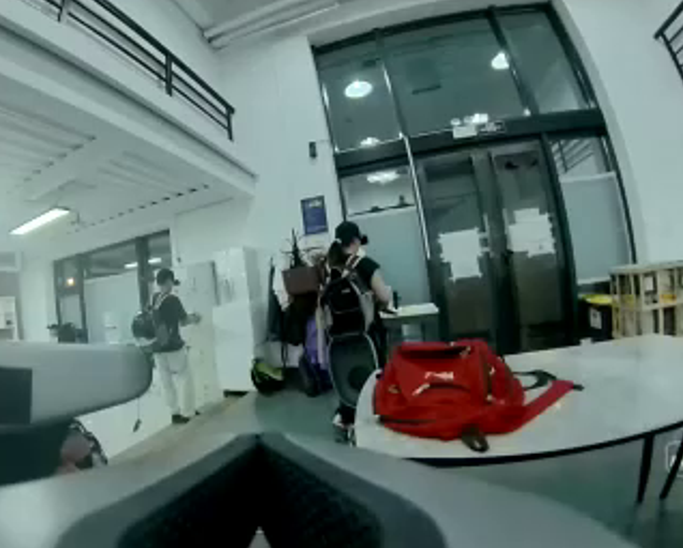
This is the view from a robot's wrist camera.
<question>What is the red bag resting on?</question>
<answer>The red bag is on the white table.</answer>
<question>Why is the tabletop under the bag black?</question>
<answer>The tabletop under the bag is actually white, not black.</answer>
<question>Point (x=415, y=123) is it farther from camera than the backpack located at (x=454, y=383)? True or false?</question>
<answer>true</answer>
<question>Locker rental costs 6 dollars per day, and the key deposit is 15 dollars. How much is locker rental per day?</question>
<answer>Locker rental costs 6 dollars per day.</answer>
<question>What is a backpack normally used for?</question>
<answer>Carrying belongings on your back.</answer>
